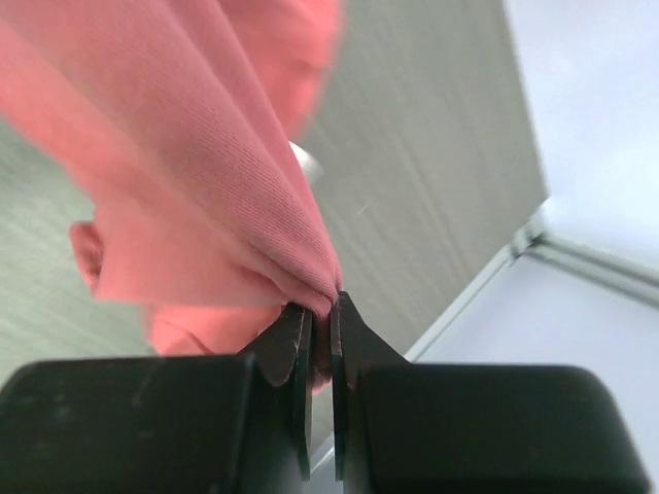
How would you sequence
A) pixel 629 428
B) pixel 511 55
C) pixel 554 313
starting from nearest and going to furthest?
pixel 629 428 < pixel 511 55 < pixel 554 313

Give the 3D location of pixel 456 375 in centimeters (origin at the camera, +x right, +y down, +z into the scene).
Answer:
(1.1, 1.1, 3.4)

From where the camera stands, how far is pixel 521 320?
1.622ft

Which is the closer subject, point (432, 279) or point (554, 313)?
point (432, 279)

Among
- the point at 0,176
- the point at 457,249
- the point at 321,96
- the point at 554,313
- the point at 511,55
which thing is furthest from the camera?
the point at 554,313

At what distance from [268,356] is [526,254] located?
0.525 m

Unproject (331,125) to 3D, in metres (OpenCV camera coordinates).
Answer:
(0.000, -0.085, 0.282)

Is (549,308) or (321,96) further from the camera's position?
(549,308)

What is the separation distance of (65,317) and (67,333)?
0.037 feet

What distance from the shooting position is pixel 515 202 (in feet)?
1.417

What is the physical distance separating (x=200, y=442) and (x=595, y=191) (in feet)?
1.566

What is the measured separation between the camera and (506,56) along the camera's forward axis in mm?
347

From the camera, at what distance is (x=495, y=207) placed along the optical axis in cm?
41.6

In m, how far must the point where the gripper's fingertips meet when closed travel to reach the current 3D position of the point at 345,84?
0.183

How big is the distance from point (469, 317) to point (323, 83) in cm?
36.9

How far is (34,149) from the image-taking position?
20.0 centimetres

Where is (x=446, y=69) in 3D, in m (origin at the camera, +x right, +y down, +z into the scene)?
(0.092, -0.141, 0.319)

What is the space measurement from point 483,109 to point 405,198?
0.357 ft

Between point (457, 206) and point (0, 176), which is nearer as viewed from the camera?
point (0, 176)

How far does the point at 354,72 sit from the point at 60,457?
0.285 metres

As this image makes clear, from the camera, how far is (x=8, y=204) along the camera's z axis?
0.665 ft

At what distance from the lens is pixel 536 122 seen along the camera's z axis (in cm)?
39.9

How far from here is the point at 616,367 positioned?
1.360ft

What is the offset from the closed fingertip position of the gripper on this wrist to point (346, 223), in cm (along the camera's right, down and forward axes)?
(1.5, -3.6, 17.2)

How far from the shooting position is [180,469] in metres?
0.031

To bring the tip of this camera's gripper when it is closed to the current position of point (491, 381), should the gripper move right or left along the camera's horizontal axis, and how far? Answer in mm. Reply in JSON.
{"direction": "right", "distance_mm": 16}

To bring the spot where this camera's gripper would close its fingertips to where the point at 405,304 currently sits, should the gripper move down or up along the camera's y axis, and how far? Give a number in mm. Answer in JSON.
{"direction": "down", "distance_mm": 38}
